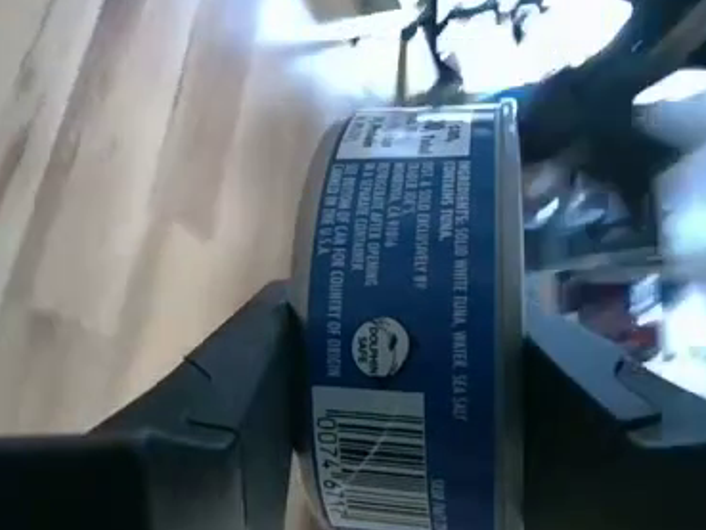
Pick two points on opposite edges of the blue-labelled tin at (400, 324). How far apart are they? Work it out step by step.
Actual span ~ 2.9 cm
Opposite edges: (299, 324), (521, 324)
Span in pixels = 521 - 299 = 222 px
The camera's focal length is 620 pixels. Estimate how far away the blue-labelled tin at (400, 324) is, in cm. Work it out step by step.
Distance = focal length * actual span / span in pixels = 620 * 2.9 / 222 = 8.1 cm
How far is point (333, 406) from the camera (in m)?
0.082
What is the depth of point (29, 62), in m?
0.171
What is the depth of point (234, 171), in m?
0.274
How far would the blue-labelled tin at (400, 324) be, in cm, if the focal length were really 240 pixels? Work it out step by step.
Distance = focal length * actual span / span in pixels = 240 * 2.9 / 222 = 3.1 cm
